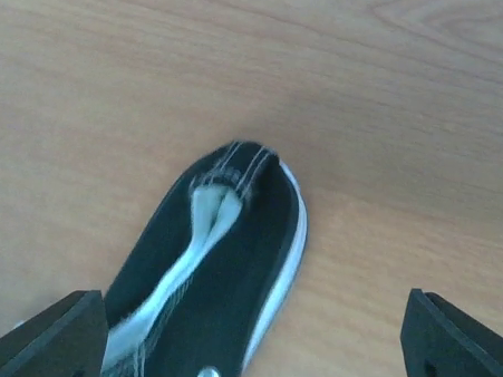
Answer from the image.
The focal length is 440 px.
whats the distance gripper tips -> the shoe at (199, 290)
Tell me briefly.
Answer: About 0.070 m straight-line.
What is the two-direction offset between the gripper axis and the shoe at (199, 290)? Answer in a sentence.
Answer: It's 0.020 m to the left and 0.042 m down in the gripper's frame.
